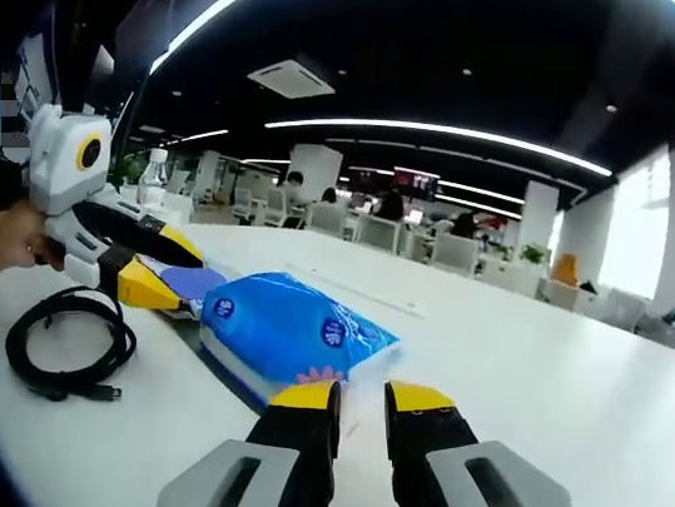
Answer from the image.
What distance is the point at (269,71) from the camera at?
(A) 19.4ft
(B) 4.1ft
(C) 1.9ft
(D) 8.9ft
Answer:
(D)
The point at (505,117) is how far from the camera?
(A) 8.7ft
(B) 17.8ft
Answer:
(A)
I'd like to know the distance between the point at (252,164) and the point at (505,117).
(A) 20.6ft
(B) 14.5ft
Answer:
(B)
Is the point at (145,382) nearer than 0.24ft to the camera or not?
(A) No
(B) Yes
Answer:
(A)
